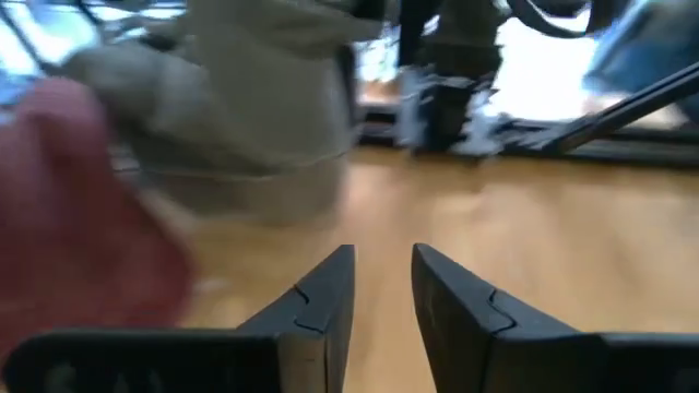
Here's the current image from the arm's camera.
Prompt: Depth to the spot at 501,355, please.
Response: The camera is 5.5 cm from the spot at 501,355.

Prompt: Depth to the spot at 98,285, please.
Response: The camera is 26.3 cm from the spot at 98,285.

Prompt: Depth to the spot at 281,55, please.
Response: The camera is 26.1 cm from the spot at 281,55.

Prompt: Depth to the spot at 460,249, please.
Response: The camera is 36.9 cm from the spot at 460,249.

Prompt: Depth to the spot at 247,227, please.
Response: The camera is 38.9 cm from the spot at 247,227.

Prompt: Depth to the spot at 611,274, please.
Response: The camera is 34.8 cm from the spot at 611,274.

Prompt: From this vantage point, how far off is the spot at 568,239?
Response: About 37.7 cm.

